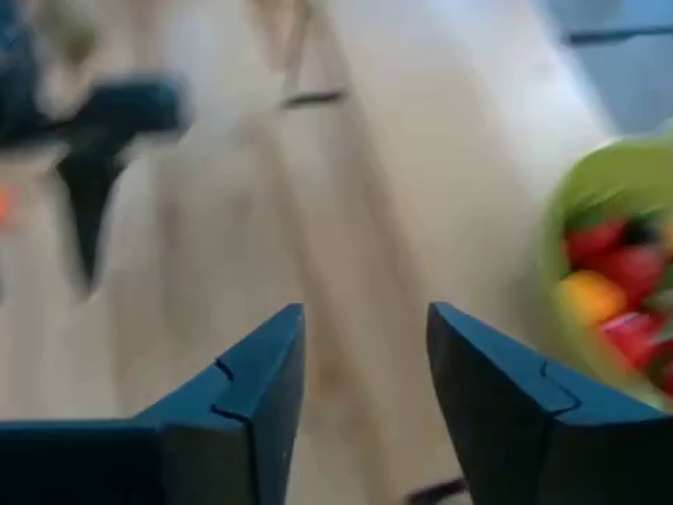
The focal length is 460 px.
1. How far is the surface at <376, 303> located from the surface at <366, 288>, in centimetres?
1.7 cm.
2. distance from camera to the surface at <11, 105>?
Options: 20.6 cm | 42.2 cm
20.6 cm
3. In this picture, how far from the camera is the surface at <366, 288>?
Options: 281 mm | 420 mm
420 mm
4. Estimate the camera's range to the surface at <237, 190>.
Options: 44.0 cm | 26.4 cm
44.0 cm
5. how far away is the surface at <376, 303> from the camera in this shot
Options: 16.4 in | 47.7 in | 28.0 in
16.4 in
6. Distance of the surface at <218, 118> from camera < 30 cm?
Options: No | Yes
No
